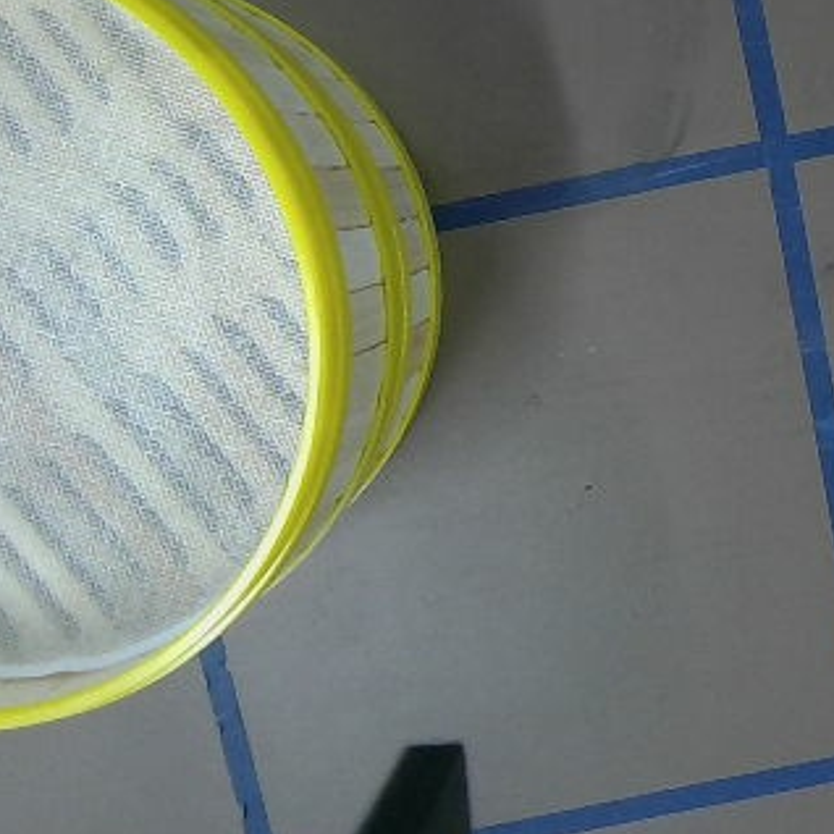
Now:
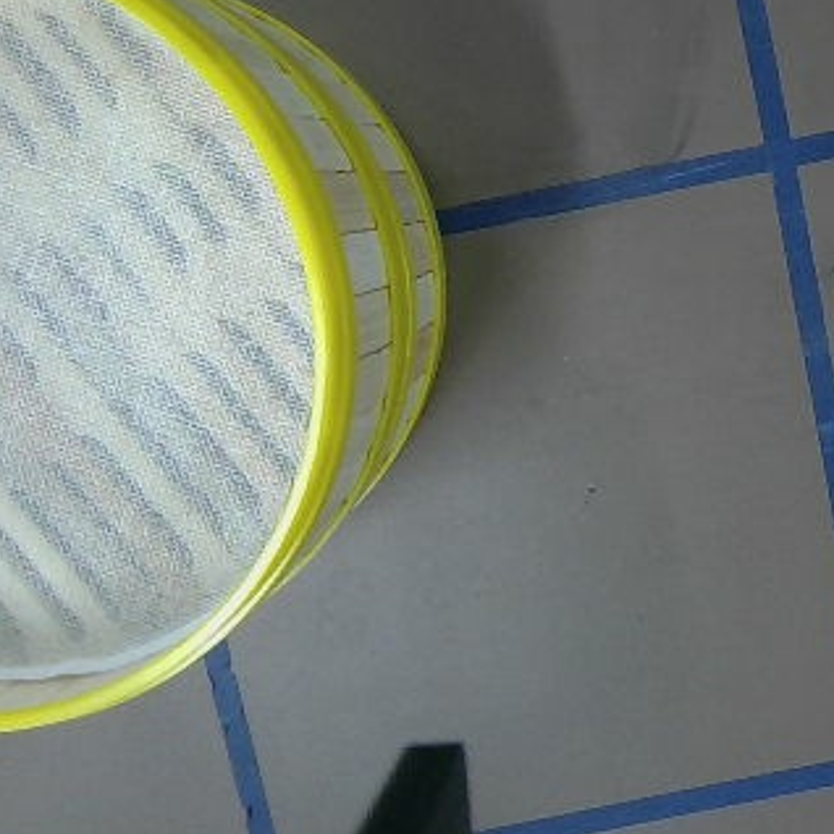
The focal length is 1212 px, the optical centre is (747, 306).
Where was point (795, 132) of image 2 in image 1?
[793, 128]
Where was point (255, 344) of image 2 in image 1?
[251, 342]
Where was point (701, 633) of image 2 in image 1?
[698, 630]
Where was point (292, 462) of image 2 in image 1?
[287, 460]
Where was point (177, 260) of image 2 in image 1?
[172, 258]
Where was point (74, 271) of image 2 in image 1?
[68, 268]
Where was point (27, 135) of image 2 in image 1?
[22, 131]
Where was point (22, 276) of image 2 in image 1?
[16, 274]
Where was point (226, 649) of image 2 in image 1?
[221, 646]
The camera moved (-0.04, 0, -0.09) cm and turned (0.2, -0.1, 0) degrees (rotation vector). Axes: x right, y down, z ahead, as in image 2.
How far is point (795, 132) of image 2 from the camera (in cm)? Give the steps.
Same point in image 1: (793, 128)
Lens distortion: small
With the camera's turn undone = (793, 128) rotated by (-0.2, 0.1, 0) degrees = (795, 132)
Parallax in x = 795 − 795 = 0 px, too small to triangulate
Depth ≈ 43.8 cm
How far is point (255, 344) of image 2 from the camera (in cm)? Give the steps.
Same point in image 1: (251, 342)
Lens distortion: small
With the camera's turn undone = (251, 342) rotated by (-0.2, 0.1, 0) degrees = (253, 346)
Parallax in x = 253 − 255 = -2 px, too small to triangulate
Depth ≈ 35.3 cm
